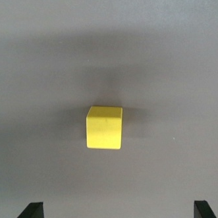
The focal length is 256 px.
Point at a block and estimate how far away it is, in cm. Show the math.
Position in the image: (104, 128)
Edges: (103, 149), (104, 106)
Apparent span = √((104 − 103)² + (149 − 106)²) = 43 px
Physical span ≈ 6.6 cm
Distance = focal length × physical span / apparent span = 256 × 6.6 / 43 = 39.3 cm
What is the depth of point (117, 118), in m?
0.359
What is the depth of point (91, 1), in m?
0.349
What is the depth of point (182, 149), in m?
0.431
